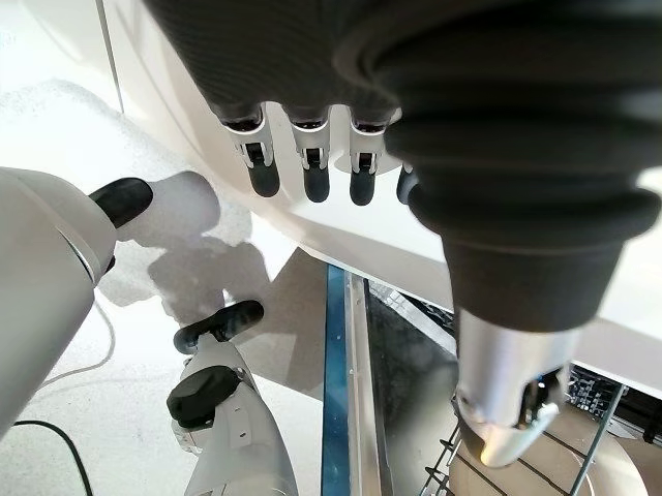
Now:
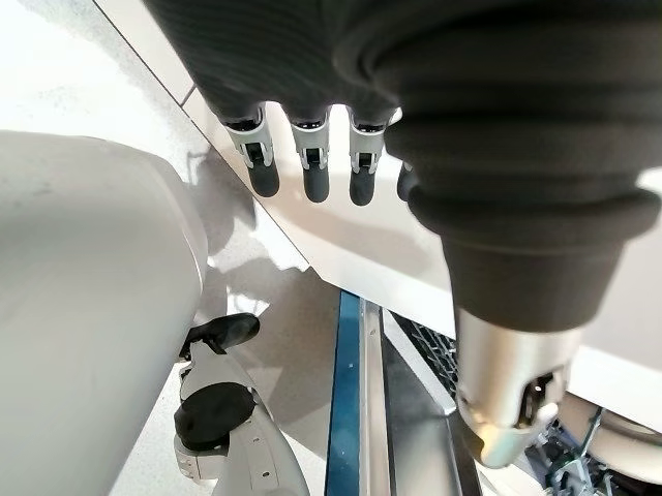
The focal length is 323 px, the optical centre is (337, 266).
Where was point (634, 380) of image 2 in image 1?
hidden
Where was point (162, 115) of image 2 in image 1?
[115, 129]
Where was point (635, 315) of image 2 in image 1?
hidden
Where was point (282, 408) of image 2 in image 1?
[304, 376]
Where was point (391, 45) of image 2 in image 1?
on the gripper
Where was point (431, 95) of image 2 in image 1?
on the gripper
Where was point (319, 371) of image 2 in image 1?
hidden
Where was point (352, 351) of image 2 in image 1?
[340, 321]
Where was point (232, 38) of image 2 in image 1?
on the gripper
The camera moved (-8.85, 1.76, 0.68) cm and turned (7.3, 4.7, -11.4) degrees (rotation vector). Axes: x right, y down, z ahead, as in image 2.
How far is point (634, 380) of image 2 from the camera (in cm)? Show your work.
Same point in image 1: hidden, so can't triangulate
Depth by eye ≈ 24.5 cm
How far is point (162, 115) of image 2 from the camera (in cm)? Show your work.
Same point in image 1: (115, 129)
Lens distortion: small
Corrected for the turn = (115, 129) rotated by (-7.3, -4.7, 11.4) degrees = (116, 126)
Shift in x = 116 − 162 = -46 px
Pixels from centre = 116 − 337 = -221 px
Depth = (focal length × move right − pixels from centre × move ahead) / shift = (323 × (-8.85) − (-221) × 0.68) / (-46) = (-2858.55 − (-150.28)) / (-46) = -2708.27 / (-46) = 58.9 cm
